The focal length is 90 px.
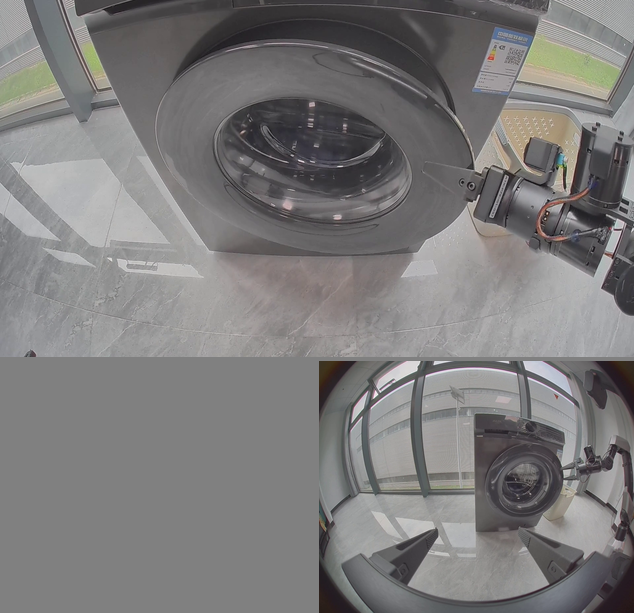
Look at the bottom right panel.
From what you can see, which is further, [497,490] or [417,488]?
[417,488]

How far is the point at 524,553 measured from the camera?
0.479m

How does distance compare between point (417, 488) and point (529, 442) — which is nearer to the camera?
point (529, 442)

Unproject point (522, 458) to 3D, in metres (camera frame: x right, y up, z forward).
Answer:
(0.255, 0.152, 0.420)

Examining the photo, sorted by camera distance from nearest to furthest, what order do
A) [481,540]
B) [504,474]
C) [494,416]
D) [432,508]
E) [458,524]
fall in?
[494,416] → [504,474] → [481,540] → [458,524] → [432,508]

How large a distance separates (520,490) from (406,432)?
1.594 m

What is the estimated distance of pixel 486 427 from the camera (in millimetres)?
347

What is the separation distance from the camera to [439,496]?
1.236 meters

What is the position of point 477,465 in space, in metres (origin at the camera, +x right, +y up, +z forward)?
(0.005, 0.110, 0.440)

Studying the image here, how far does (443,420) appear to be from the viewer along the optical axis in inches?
35.71

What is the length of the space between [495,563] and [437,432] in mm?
1518

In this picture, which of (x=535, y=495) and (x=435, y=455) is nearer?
(x=535, y=495)

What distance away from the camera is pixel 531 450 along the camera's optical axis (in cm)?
39.7

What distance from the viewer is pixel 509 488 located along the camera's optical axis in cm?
50.8

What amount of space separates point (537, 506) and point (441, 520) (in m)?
0.896

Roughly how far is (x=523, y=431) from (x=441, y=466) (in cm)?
112.8

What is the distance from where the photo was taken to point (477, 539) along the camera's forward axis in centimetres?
62.7

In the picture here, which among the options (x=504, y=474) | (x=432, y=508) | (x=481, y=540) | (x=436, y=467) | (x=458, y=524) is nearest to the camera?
(x=504, y=474)

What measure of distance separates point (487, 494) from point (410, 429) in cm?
137.6

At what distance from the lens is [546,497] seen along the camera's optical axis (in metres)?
0.523

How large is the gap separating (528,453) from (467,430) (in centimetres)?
89.5

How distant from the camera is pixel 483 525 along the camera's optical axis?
2.096ft

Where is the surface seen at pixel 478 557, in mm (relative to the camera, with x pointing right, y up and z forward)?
(15, -498, 486)
